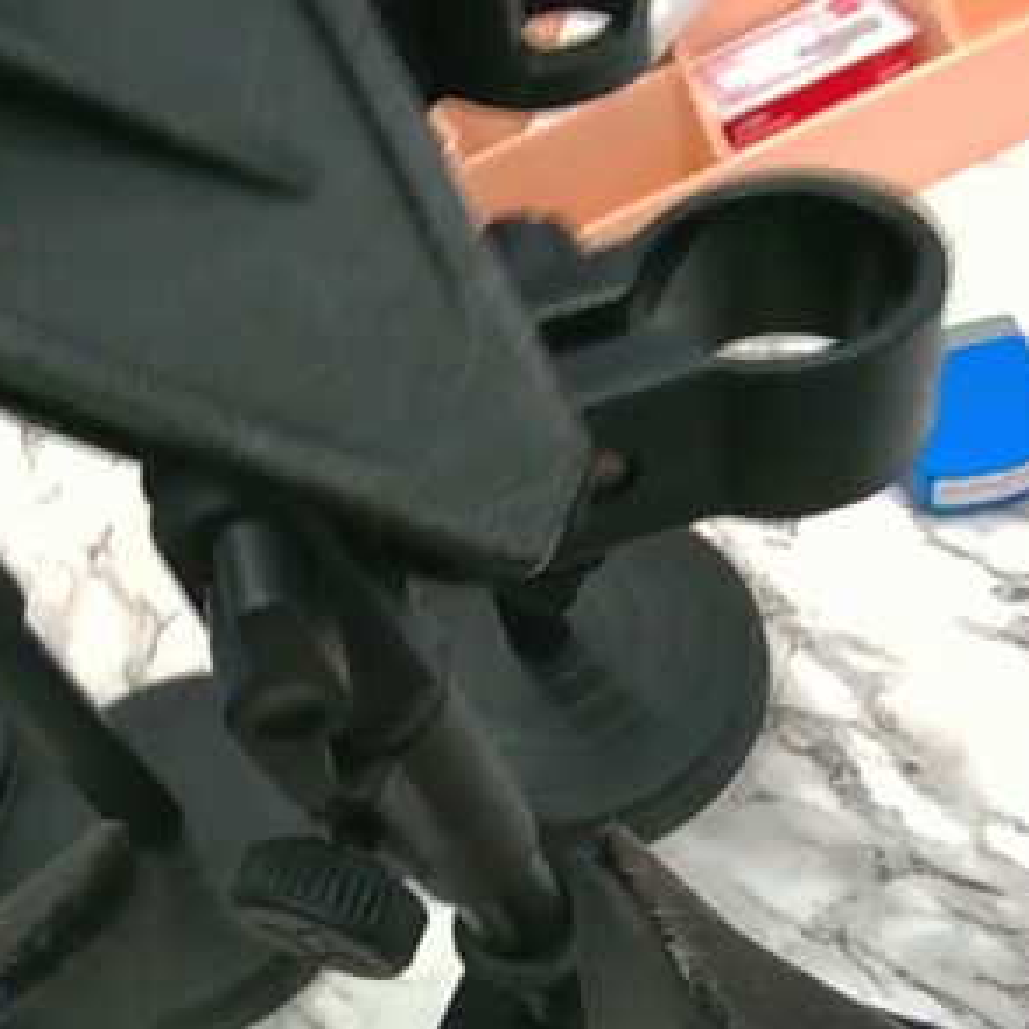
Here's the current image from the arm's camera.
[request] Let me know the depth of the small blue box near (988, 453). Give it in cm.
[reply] About 35.7 cm from the camera.
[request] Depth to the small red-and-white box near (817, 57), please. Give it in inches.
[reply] It's roughly 17.1 in from the lens.
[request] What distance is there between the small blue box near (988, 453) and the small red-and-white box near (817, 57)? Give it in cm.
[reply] ~16.0 cm
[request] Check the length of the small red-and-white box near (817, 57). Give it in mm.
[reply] 68 mm.
